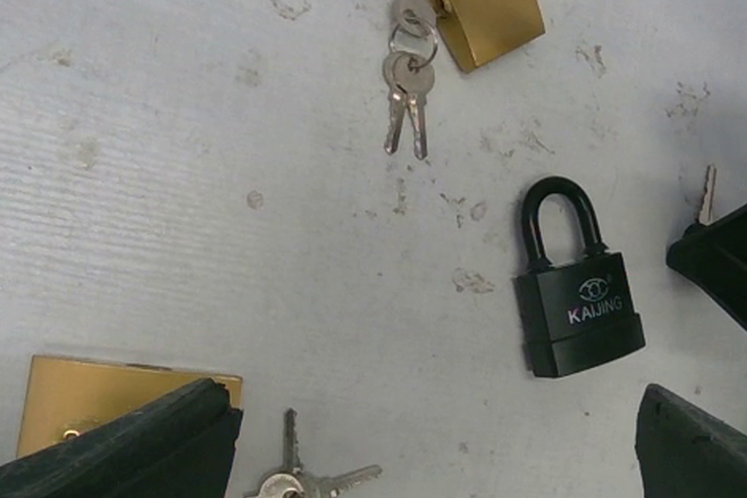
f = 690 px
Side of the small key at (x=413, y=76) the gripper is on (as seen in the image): right
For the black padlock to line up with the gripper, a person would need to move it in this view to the left.
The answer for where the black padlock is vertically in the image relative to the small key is down.
